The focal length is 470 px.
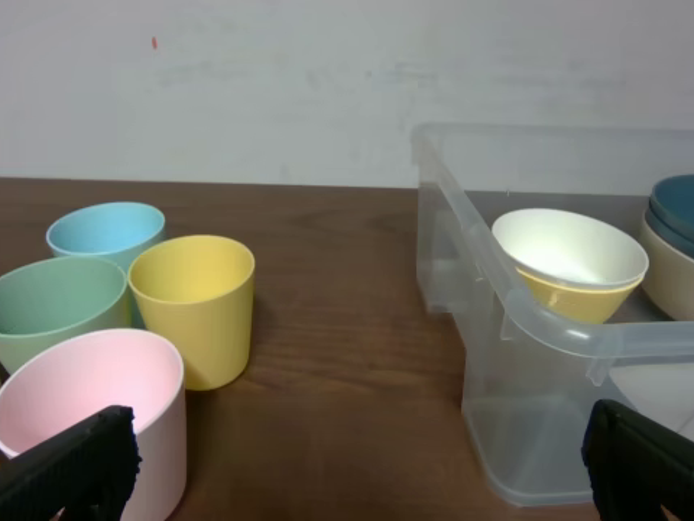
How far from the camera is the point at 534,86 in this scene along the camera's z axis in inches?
21.03

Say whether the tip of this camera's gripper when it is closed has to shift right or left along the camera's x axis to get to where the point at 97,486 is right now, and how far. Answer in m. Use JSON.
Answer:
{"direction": "left", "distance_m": 0.044}

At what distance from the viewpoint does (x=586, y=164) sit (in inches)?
15.82

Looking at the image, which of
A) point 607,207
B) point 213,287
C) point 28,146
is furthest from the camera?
point 28,146

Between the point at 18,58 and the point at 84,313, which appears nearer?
the point at 84,313

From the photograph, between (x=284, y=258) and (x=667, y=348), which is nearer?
(x=667, y=348)

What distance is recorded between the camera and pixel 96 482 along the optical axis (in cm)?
8.2

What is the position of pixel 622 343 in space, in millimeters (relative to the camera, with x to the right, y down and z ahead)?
(102, 31, 172)

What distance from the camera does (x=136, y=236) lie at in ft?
1.19

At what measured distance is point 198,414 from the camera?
30.0cm

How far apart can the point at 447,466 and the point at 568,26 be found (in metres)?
0.47

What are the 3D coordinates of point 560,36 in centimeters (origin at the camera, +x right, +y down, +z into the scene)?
(23.3, -24.4, 50.6)

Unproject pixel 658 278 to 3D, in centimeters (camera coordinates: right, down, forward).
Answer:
(24.9, 1.4, 37.0)

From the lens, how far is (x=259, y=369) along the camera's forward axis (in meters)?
0.33

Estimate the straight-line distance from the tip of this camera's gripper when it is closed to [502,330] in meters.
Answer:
0.12

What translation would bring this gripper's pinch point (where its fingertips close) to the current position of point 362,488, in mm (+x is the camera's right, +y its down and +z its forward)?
(9, 93, 165)

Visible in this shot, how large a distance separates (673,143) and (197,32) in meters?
0.48

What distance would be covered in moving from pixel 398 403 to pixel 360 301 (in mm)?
114

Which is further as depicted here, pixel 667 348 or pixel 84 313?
pixel 84 313

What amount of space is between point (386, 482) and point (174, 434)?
0.394ft

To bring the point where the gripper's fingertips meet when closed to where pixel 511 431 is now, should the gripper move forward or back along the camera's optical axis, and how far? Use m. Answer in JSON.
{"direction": "forward", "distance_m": 0.133}

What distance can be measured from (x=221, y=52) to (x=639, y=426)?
1.806 ft

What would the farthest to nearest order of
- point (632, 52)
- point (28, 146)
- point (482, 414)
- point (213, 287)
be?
point (28, 146) > point (632, 52) > point (213, 287) > point (482, 414)

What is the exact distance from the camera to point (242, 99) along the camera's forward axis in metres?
0.55

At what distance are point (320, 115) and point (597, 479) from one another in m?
0.52

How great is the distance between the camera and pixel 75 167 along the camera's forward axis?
60.1 cm

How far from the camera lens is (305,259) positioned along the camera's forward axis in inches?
18.17
